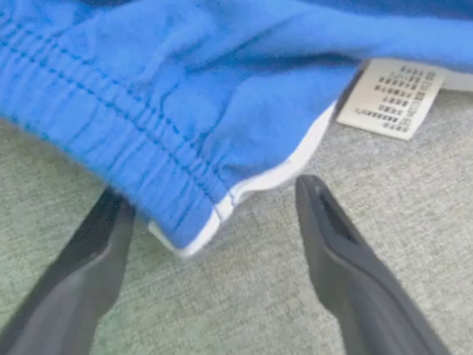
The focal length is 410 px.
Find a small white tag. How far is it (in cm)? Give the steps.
Pixel: (398, 84)
Endpoints: (373, 132), (408, 62)
Apparent size = √((408 − 373)² + (132 − 62)²) = 78 px
True size ≈ 2.4 cm
Distance from the camera = focal length × true size / apparent size = 410 × 2.4 / 78 = 12.6 cm
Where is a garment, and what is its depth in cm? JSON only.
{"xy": [154, 11], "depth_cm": 10.0}
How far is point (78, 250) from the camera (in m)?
0.080
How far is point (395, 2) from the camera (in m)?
0.128
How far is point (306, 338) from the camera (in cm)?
11.0
